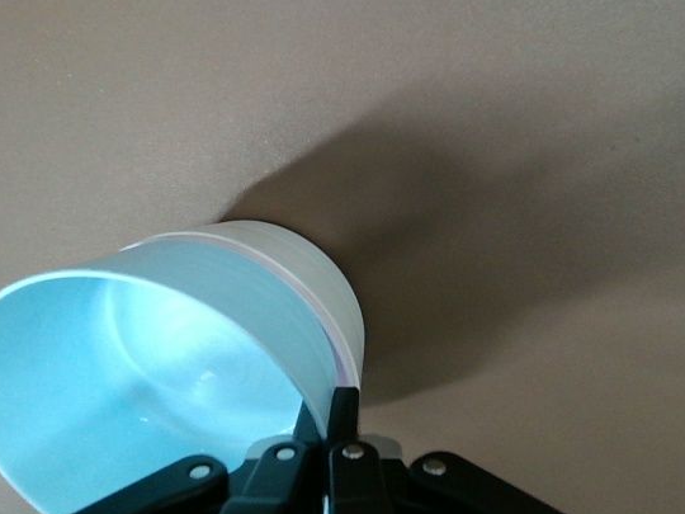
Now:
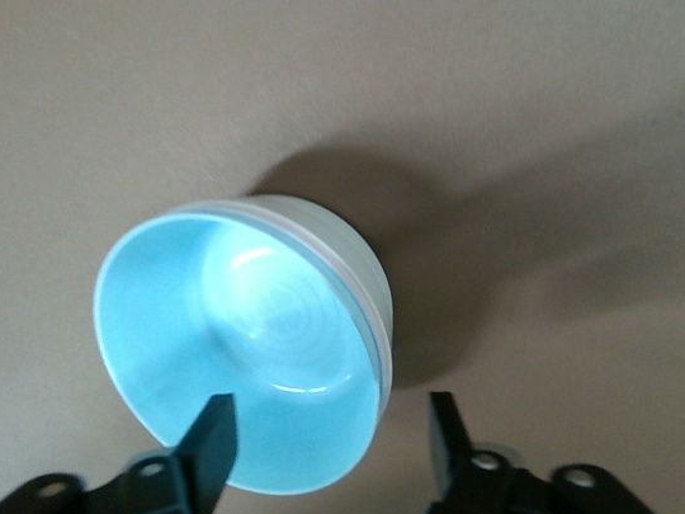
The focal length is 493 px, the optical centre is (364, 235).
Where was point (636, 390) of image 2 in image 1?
[611, 397]
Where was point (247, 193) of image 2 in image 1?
[216, 220]
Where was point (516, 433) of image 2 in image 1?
[497, 443]
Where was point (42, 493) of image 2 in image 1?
on the gripper
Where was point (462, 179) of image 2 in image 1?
[429, 197]
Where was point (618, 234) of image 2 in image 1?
[584, 246]
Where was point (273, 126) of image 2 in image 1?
[241, 150]
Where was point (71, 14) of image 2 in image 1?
[36, 45]
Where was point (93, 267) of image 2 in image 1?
hidden
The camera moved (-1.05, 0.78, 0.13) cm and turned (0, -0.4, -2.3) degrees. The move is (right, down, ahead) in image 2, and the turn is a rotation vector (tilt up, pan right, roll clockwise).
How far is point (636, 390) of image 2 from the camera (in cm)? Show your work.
Match in image 1: (611, 397)
Lens distortion: small
With the camera's turn undone = (611, 397) rotated by (0, 0.4, 2.3) degrees = (609, 407)
Disparity in x = 609 - 636 = -27 px
Pixels from centre = 609 - 364 = 245 px
Depth = (focal length * move right - pixels from centre * move ahead) / disparity = (493 * (-1.05) - 245 * 0.13) / (-27) = (-517.65 - 31.85) / (-27) = -549.5 / (-27) = 20.4 cm
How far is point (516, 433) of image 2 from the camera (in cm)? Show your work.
Match in image 1: (497, 443)
Lens distortion: small
With the camera's turn undone = (497, 443) rotated by (0, 0.4, 2.3) degrees = (492, 449)
Disparity in x = 492 - 516 = -24 px
Pixels from centre = 492 - 364 = 128 px
Depth = (focal length * move right - pixels from centre * move ahead) / disparity = (493 * (-1.05) - 128 * 0.13) / (-24) = (-517.65 - 16.64) / (-24) = -534.29 / (-24) = 22.3 cm
